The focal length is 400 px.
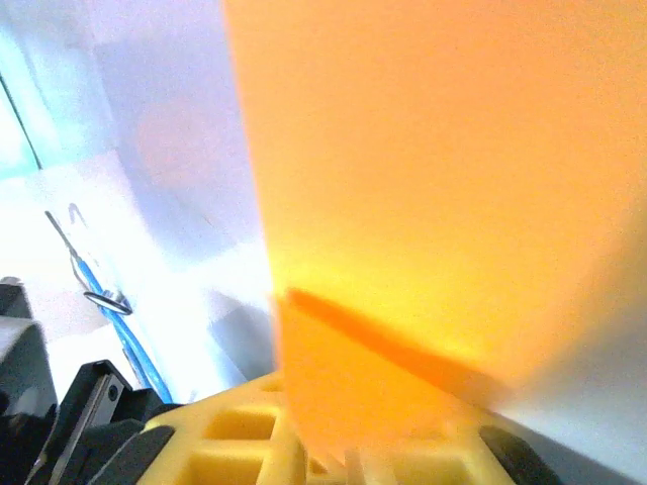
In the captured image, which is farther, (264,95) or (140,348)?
(140,348)

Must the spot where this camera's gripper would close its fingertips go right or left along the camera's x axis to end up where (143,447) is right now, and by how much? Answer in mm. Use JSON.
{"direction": "left", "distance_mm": 28}

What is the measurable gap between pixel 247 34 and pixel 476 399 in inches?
3.11

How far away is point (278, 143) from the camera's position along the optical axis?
0.082m

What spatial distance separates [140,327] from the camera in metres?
0.385

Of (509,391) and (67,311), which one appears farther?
(67,311)

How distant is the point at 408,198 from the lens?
0.062 metres

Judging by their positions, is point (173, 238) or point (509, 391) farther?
point (173, 238)

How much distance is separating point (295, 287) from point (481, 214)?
0.190ft

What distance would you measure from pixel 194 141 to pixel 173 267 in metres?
0.096

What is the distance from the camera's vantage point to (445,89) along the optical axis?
0.050 metres

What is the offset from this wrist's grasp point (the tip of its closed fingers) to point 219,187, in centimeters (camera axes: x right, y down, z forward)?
(-3.0, -4.9, 1.9)

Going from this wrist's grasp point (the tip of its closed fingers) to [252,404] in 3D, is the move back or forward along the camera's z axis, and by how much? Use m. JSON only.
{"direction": "back", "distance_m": 0.022}

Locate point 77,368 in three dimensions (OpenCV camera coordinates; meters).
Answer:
(-0.401, 0.206, 0.645)

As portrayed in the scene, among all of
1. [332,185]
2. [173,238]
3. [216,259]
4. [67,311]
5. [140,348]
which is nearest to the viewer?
[332,185]

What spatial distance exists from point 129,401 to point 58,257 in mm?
566

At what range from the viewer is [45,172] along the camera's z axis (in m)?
0.464

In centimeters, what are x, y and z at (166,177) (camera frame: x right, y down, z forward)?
(-5.7, -2.4, 14.5)

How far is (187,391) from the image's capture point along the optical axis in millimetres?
325

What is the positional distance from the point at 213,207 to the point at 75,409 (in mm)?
89

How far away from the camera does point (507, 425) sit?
0.213 feet

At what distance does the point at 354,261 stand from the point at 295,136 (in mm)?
27

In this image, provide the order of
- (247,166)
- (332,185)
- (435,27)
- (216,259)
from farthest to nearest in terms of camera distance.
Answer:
(216,259) > (247,166) > (332,185) > (435,27)

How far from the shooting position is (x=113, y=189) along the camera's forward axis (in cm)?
22.5

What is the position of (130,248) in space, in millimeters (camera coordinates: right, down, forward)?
(-124, 4, 257)

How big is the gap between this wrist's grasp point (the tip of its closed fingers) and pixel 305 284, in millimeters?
24

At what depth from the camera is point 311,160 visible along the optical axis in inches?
3.01
